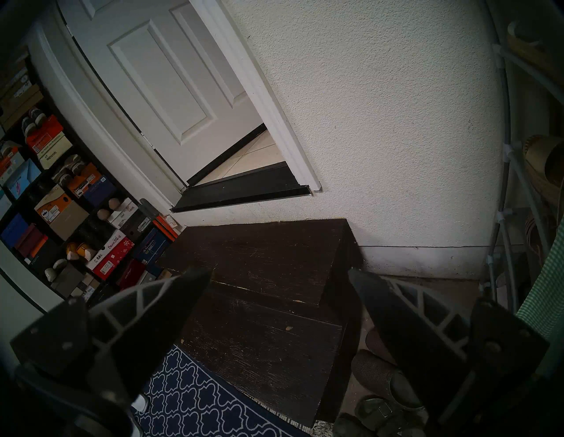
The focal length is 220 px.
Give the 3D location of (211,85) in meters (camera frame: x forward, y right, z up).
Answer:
(1.057, -0.361, 0.694)

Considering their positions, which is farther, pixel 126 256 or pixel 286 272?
pixel 126 256

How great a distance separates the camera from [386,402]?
484mm

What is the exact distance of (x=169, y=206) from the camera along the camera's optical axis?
3.649 ft

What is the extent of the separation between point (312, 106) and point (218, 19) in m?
0.255

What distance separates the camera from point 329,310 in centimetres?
52.8

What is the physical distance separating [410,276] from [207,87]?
128.1cm

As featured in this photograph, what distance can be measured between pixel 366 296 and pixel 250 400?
0.878 metres

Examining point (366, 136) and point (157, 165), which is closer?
point (366, 136)

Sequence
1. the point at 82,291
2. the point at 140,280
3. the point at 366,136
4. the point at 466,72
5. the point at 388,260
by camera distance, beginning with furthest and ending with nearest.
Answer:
the point at 140,280 > the point at 82,291 > the point at 388,260 > the point at 366,136 > the point at 466,72

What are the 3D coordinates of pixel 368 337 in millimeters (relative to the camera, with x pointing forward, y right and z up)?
(657, 289, -393)

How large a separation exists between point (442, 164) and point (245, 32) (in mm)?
472

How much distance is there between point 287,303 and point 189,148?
3.081 feet

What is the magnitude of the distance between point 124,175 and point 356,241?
3.917 ft

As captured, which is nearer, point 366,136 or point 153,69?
point 366,136

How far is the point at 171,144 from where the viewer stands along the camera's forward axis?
3.423 ft

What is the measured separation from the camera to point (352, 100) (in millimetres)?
392

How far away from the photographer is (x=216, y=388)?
2.554ft

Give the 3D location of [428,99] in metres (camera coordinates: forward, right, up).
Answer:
(0.330, 0.258, 0.205)

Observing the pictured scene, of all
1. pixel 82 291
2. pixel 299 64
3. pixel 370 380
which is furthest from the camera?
pixel 82 291

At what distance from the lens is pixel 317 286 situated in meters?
0.520

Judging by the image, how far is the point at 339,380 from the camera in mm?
557

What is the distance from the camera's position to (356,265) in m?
0.702
